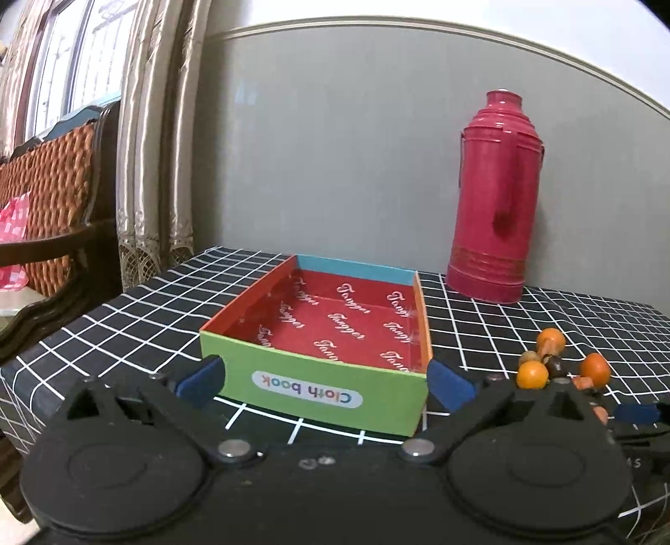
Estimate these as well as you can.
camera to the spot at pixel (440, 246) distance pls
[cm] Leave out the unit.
61.2
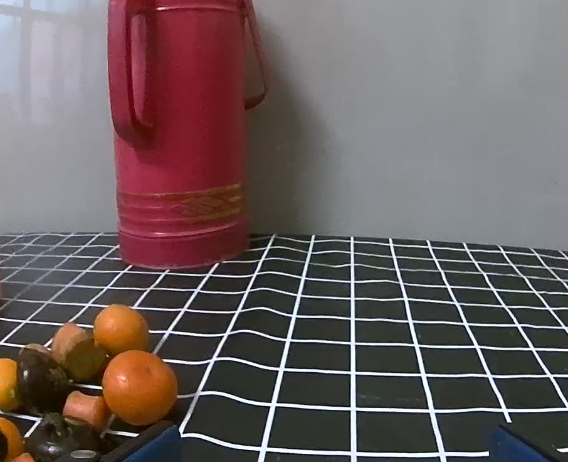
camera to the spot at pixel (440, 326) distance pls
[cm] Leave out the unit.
35.4
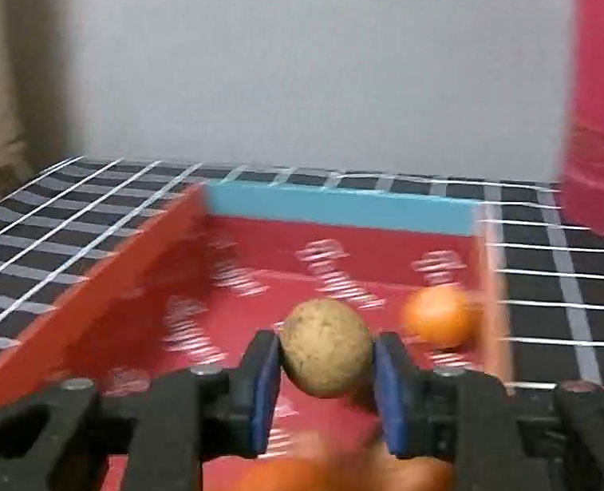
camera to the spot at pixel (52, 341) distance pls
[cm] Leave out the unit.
21.9
